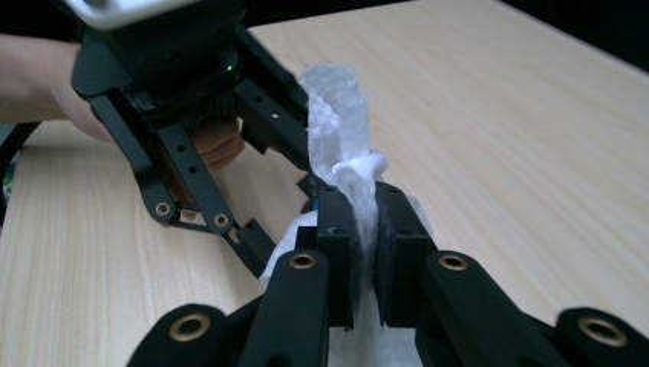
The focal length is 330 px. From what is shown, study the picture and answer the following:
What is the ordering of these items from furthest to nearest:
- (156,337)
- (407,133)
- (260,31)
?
1. (260,31)
2. (407,133)
3. (156,337)

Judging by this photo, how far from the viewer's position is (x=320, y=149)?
9.9 centimetres

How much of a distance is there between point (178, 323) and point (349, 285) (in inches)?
1.48

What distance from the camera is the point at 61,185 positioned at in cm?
24.1

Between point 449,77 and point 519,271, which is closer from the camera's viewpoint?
point 519,271

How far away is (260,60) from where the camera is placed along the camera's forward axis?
0.152m

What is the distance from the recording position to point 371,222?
0.089m

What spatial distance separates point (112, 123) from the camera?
0.417 feet

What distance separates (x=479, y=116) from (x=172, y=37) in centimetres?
27.3

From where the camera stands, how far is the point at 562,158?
10.53 inches

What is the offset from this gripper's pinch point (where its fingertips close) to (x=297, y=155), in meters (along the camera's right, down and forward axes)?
(-0.021, -0.020, 0.046)

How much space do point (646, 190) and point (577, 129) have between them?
72mm

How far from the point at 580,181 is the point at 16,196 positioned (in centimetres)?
41.4

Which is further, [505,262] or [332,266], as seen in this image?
[505,262]

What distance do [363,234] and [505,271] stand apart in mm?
156

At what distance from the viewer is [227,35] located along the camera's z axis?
0.129 m

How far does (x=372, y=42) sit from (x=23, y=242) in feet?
1.227

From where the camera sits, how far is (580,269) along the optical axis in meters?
0.202

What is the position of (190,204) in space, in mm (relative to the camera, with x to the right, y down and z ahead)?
(-56, 9, 138)

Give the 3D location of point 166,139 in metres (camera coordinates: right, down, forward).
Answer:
(-0.063, -0.017, 0.133)

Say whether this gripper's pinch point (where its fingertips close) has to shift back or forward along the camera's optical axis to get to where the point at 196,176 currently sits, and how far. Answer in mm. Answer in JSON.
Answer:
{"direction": "forward", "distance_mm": 21}

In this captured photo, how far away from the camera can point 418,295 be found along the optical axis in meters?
0.074

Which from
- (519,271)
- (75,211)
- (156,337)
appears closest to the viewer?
(156,337)

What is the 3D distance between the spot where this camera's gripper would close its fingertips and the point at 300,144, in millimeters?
50

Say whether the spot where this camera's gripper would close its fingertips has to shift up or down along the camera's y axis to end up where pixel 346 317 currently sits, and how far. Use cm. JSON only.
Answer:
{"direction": "down", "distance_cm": 2.4}

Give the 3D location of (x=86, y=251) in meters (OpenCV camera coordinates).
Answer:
(-0.148, 0.043, 0.206)

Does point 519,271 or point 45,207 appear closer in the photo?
point 519,271
